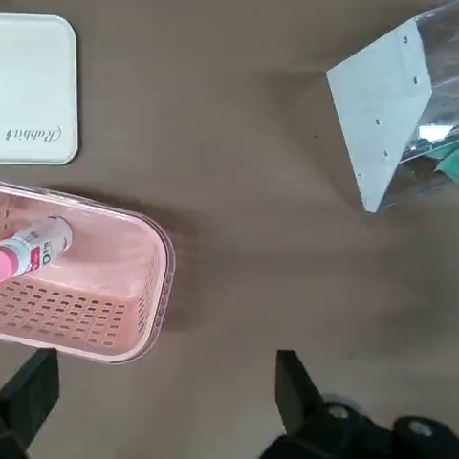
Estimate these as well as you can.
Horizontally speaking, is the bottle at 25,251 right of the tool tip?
no
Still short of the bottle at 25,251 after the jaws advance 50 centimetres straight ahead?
no
